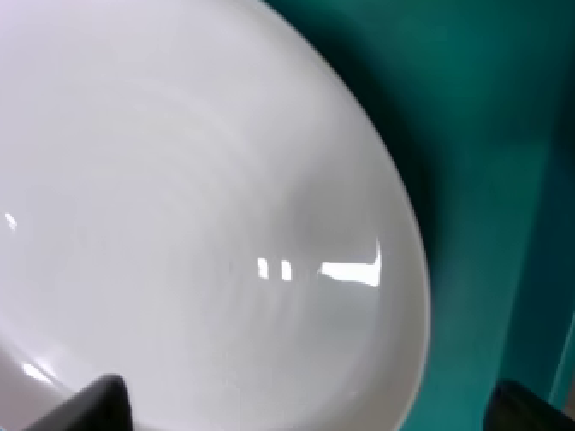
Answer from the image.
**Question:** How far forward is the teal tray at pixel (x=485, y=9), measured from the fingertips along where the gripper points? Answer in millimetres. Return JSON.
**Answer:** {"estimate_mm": 59}

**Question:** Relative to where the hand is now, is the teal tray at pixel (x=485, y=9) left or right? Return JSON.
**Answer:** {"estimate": "right"}

